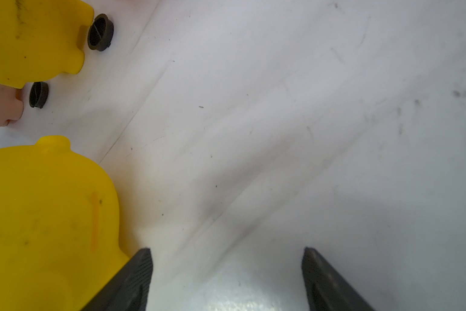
Input: Determine the axial distance between the fingertips and the yellow piggy bank at column 15, row 21.
Output: 0.129 meters.
Input: Where does the yellow piggy bank at column 15, row 21 sit laterally compared with the fingertips?
Output: Left by 0.175 meters.
Input: What is the up/down distance the TCP must travel in the tool frame to align with the yellow piggy bank at column 15, row 21?
Output: Up by 0.100 meters.
